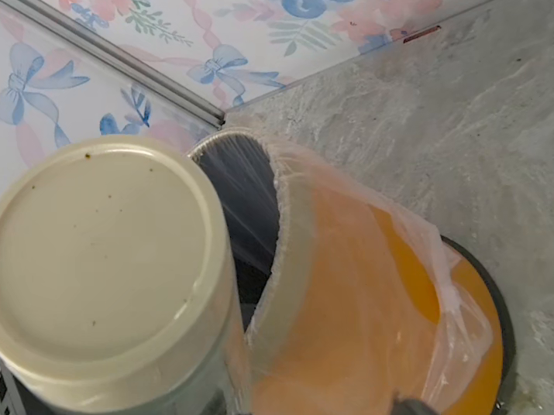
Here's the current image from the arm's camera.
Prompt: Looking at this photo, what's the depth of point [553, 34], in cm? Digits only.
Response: 60.3

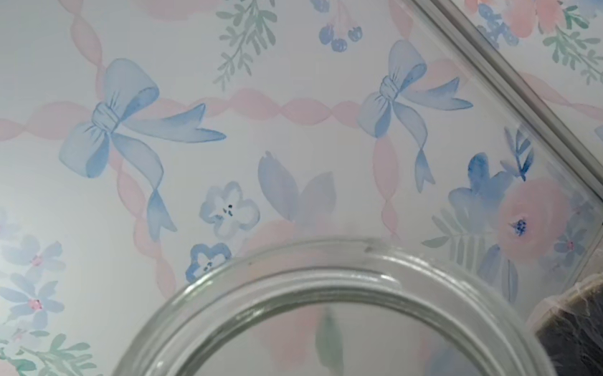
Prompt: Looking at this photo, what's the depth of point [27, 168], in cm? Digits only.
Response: 60.3

